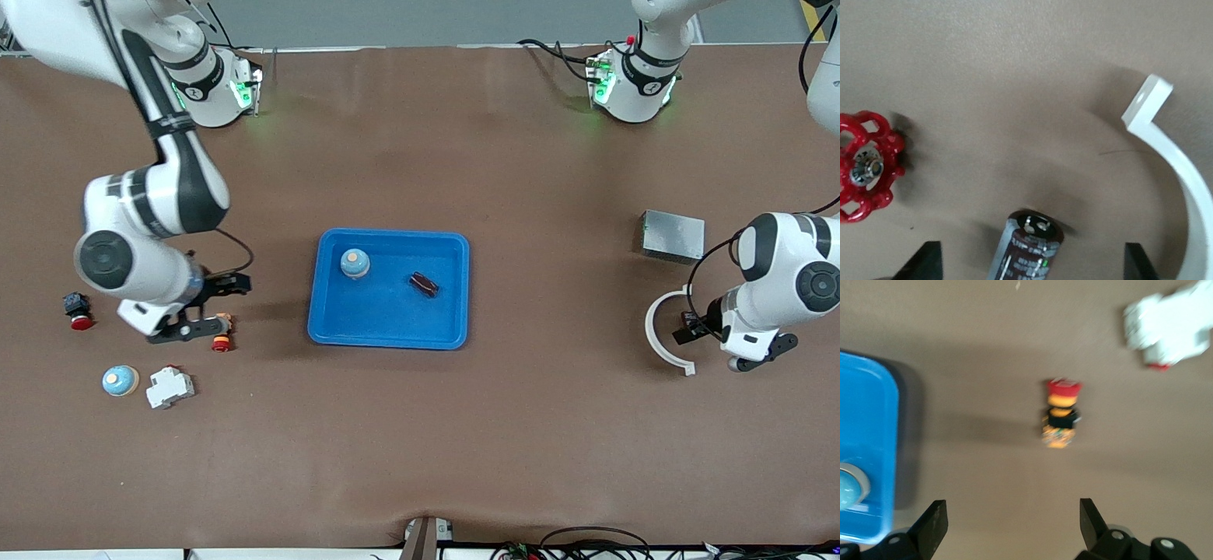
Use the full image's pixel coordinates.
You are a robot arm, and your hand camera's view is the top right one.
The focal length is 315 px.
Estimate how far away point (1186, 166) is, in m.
0.14
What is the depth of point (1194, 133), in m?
0.16
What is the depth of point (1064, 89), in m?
0.15
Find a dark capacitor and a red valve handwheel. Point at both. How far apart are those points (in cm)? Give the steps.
Dark capacitor: pixel (1023, 263), depth ~ 15.3 cm
Red valve handwheel: pixel (852, 166), depth ~ 12.8 cm
Gap in the image plane ~ 8.4 cm
Depth gap = 15.3 - 12.8 = 2.5 cm
Straight-line distance = sqrt(gap in the image plane**2 + depth gap**2) = sqrt(8.4**2 + 2.5**2) = 8.8 cm
